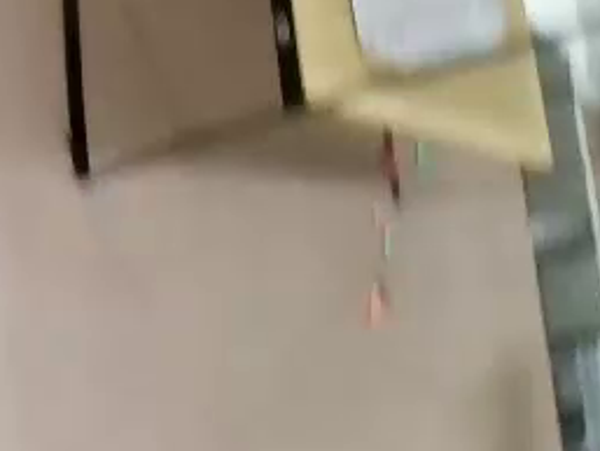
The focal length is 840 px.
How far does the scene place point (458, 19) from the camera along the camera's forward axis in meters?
0.43

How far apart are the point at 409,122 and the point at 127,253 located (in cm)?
18.9

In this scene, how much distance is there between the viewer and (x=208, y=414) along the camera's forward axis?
545mm

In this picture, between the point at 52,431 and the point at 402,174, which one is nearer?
the point at 52,431

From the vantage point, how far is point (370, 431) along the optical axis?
0.72 meters

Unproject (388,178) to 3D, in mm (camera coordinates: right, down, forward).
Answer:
(88, -48, 847)

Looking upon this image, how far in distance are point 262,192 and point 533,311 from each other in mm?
652

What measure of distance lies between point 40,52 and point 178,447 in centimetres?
25.3

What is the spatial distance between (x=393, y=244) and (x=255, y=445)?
0.30 m

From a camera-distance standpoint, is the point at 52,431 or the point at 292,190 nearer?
the point at 52,431

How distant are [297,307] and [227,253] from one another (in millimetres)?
90

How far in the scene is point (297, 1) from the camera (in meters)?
0.41

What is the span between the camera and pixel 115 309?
0.50 m

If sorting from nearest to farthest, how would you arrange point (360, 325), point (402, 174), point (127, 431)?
point (127, 431), point (360, 325), point (402, 174)

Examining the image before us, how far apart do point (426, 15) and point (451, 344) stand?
0.54 meters

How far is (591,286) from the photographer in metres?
2.29

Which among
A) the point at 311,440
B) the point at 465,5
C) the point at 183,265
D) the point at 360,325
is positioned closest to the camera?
the point at 465,5

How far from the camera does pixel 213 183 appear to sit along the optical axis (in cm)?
60.3

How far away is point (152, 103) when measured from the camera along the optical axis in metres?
0.56

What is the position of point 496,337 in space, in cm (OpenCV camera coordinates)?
(24.2, 13.9, 101.7)

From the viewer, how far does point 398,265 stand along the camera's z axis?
0.83 metres

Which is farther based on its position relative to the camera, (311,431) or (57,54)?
(311,431)

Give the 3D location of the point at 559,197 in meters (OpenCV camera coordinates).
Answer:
(0.741, -0.087, 2.342)
